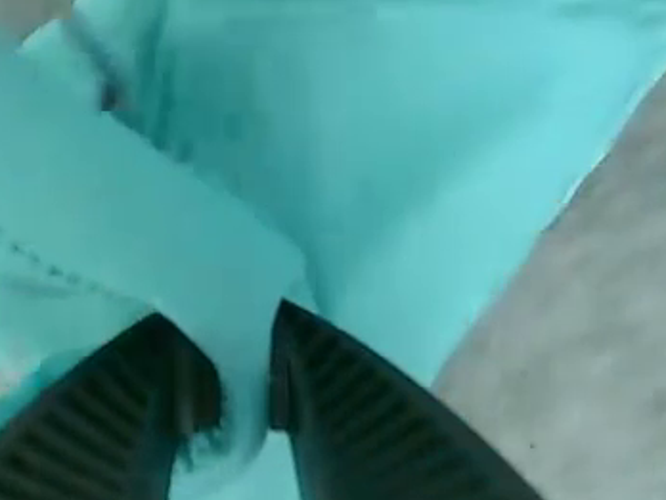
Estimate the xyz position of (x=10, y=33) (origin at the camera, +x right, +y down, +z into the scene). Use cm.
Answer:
(-8.0, -5.3, 20.6)

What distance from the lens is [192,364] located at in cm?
12.2

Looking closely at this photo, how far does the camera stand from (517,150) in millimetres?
186

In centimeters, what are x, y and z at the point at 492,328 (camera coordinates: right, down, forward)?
(4.1, 2.0, 23.0)

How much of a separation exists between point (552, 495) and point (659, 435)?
0.105 ft

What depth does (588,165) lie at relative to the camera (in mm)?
194

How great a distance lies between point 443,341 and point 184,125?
0.249ft

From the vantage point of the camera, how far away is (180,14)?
0.178m

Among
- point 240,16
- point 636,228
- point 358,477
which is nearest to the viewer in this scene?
point 358,477

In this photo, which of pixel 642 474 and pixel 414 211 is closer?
pixel 414 211

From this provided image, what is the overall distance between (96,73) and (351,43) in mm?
55

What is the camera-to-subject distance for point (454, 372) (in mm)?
232

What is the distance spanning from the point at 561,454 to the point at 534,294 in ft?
0.147

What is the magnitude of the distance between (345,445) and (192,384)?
29 mm

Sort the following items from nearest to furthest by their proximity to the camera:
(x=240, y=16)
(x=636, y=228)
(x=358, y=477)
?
1. (x=358, y=477)
2. (x=240, y=16)
3. (x=636, y=228)

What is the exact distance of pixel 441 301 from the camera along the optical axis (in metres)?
0.196

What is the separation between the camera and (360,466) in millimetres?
99

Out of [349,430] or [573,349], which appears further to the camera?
[573,349]

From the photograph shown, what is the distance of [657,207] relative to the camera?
0.733 feet

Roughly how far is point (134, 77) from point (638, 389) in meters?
0.152

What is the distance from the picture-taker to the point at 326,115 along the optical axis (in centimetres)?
18.2

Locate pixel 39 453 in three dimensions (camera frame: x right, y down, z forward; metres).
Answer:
(-0.033, 0.022, 0.096)

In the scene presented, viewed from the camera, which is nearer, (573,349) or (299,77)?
(299,77)
